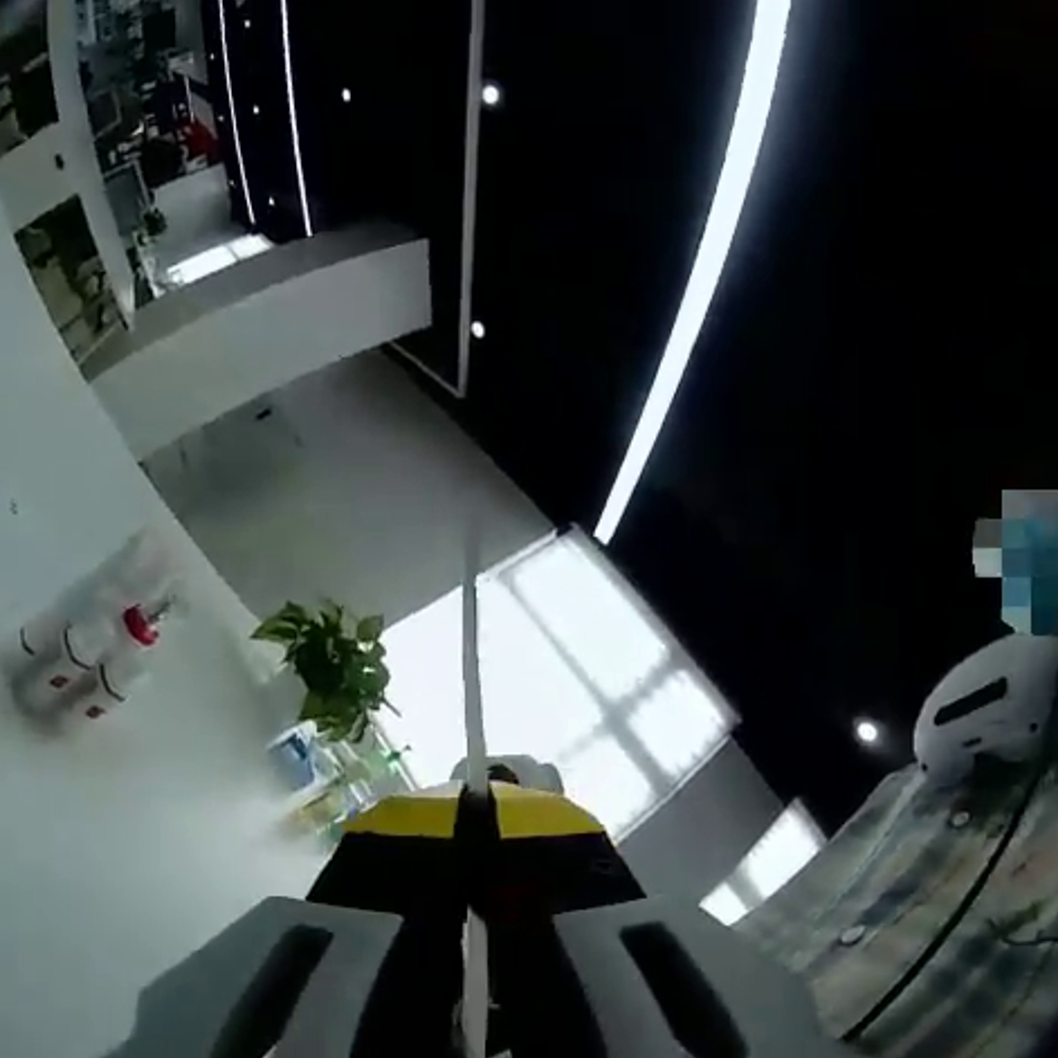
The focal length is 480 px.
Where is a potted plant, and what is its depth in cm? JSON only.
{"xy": [331, 648], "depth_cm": 108.8}
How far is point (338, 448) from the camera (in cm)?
326.4
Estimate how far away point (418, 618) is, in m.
2.760
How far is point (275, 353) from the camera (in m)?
2.466
